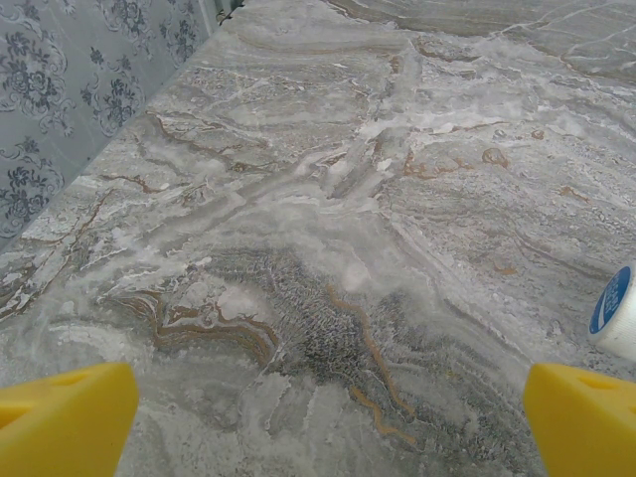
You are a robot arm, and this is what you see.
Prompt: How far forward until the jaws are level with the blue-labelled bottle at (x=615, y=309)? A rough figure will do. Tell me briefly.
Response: I'd say 1 inch.

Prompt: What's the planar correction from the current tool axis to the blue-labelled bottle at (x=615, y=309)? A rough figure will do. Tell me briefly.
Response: You'd go 3 inches right and 0 inches up.

